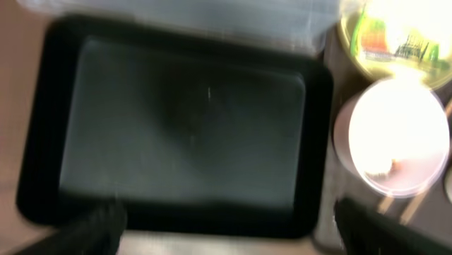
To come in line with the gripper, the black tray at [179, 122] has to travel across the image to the right.
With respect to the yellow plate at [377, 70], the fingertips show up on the left side of the frame.
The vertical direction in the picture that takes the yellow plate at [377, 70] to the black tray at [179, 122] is down.
